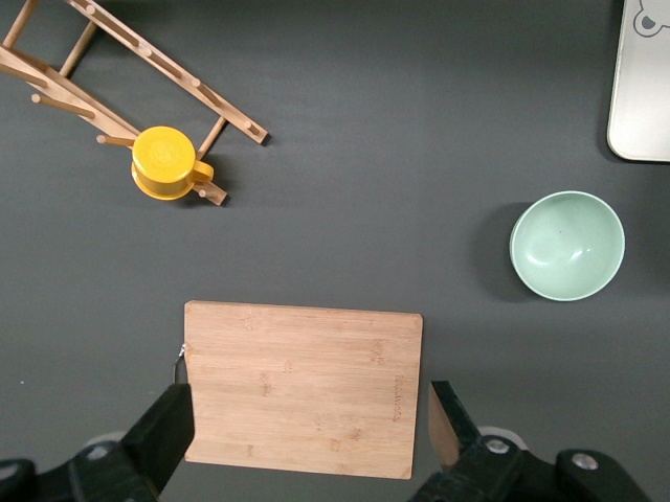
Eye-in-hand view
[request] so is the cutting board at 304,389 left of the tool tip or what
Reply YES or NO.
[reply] YES.
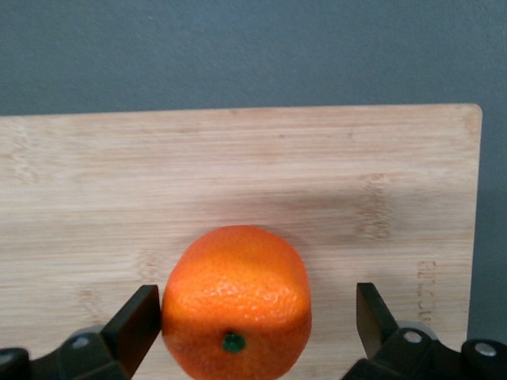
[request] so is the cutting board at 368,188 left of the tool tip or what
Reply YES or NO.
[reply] NO.
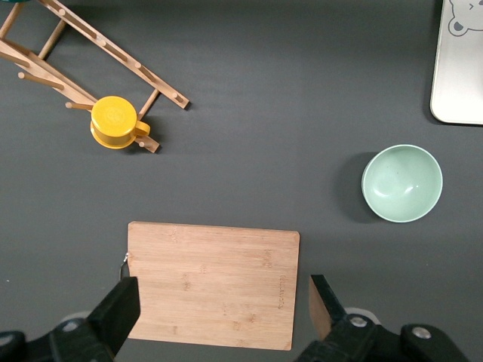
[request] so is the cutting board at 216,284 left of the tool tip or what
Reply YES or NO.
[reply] YES.
